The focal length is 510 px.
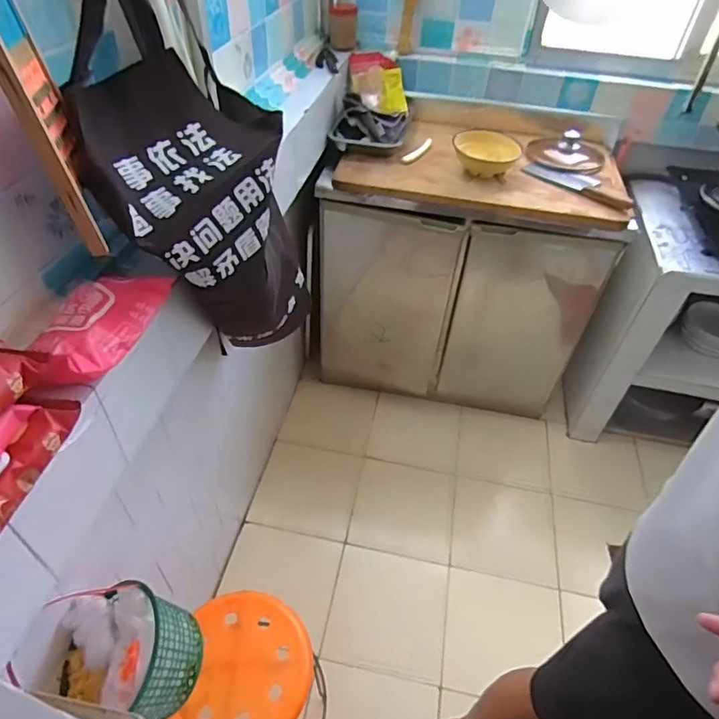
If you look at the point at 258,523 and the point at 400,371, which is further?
the point at 400,371

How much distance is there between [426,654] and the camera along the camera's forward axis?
1.269m

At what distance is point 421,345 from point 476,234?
17.37 inches

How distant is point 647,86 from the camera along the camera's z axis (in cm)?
146.5

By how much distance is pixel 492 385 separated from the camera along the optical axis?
1687mm

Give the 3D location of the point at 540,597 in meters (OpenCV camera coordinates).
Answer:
(0.495, 0.651, 1.400)

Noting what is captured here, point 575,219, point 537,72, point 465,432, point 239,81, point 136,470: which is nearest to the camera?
point 136,470

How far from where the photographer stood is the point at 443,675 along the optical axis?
1237mm

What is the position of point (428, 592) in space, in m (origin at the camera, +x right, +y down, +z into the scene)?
(0.187, 0.630, 1.382)

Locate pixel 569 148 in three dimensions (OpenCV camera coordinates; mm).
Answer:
(582, -586, 1418)

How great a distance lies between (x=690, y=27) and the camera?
1397 millimetres

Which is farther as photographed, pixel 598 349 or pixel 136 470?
pixel 598 349

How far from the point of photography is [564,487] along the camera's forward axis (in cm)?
179.1

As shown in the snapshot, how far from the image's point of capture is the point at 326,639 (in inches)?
50.34

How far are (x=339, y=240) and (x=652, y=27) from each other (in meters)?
1.105

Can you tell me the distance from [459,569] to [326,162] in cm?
116.8

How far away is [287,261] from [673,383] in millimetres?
1216

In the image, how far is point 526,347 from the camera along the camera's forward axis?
1726 mm

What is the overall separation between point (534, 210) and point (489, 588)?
3.311 feet

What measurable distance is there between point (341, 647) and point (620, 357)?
44.49 inches

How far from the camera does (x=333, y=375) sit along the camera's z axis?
70.03 inches

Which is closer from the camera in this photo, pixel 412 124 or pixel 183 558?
pixel 183 558

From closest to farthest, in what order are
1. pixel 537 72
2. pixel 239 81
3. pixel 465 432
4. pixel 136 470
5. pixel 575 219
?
pixel 136 470 < pixel 239 81 < pixel 575 219 < pixel 537 72 < pixel 465 432
